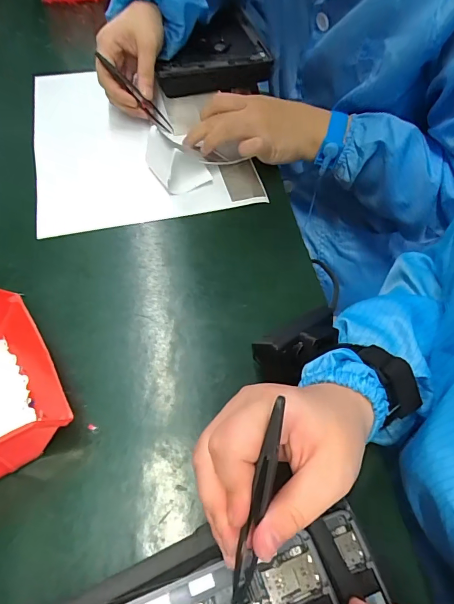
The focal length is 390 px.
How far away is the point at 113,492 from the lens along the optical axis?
10.86 inches

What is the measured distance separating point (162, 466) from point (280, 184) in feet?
1.048

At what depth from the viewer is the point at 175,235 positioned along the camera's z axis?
0.399 meters

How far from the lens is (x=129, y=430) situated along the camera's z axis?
299mm

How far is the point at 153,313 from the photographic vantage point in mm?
355

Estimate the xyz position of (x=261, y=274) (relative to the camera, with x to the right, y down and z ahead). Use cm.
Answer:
(3.4, -2.7, 39.3)

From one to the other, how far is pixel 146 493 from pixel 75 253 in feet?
0.763

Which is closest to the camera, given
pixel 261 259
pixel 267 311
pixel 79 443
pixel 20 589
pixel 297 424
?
pixel 297 424

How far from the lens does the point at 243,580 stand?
213mm

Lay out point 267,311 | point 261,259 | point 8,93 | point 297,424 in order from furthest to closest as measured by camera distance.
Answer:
point 8,93
point 261,259
point 267,311
point 297,424

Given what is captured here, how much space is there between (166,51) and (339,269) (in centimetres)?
38.0

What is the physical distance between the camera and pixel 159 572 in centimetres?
20.8

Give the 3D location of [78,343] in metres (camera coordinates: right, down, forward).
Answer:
(-0.127, 0.036, 0.336)

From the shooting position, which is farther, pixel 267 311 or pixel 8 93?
pixel 8 93

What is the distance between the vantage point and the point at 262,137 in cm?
41.6

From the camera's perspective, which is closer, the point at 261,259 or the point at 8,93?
the point at 261,259

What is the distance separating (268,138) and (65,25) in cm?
42.8

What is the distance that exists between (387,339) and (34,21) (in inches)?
26.91

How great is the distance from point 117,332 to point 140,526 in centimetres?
15.4

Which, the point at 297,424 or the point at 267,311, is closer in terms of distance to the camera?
the point at 297,424

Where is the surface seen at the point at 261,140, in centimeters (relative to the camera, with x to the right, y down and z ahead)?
(3.7, -17.1, 41.6)

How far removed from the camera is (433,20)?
1.091 ft

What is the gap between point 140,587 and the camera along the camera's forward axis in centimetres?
20.3
